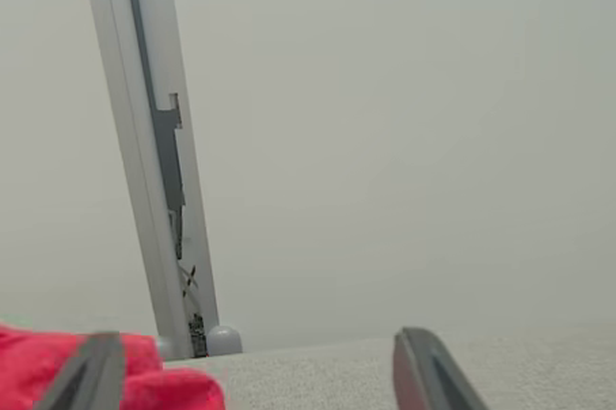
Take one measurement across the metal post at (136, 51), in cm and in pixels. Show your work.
Real size: about 7.8 cm
Edges: (101, 57), (181, 44)
Apparent size = sqrt((181 - 101)^2 + (57 - 44)^2) = 81 px
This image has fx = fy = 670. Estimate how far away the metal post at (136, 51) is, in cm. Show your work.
Distance = focal length * real size / apparent size = 670 * 7.8 / 81 = 64.5 cm
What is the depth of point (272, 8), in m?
0.643
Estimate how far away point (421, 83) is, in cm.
66.9
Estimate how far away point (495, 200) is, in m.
0.716
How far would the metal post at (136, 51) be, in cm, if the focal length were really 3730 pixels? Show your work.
Distance = focal length * real size / apparent size = 3730 * 7.8 / 81 = 359.2 cm
